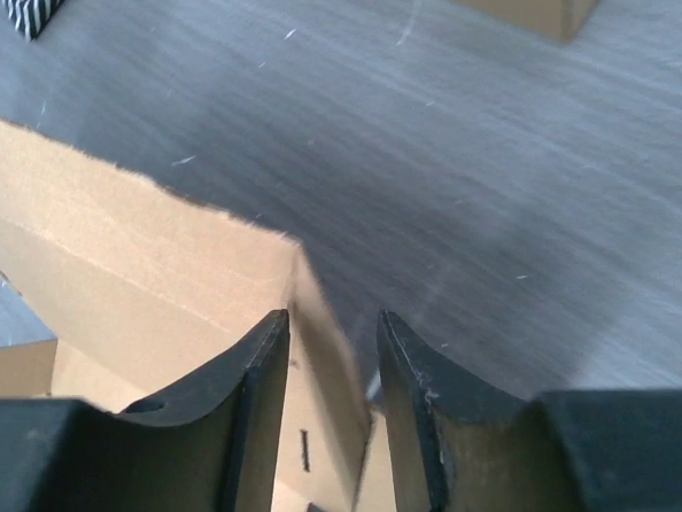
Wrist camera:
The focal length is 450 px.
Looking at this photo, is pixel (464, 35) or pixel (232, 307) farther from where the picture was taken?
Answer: Pixel (464, 35).
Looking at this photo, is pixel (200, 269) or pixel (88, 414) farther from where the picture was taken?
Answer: Pixel (200, 269).
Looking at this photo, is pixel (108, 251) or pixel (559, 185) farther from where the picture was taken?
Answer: Pixel (559, 185).
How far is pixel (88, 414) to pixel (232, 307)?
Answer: They're about 5.5 inches apart.
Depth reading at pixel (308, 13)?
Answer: About 11.6 inches from the camera.
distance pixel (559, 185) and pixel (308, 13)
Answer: Around 7.6 inches.
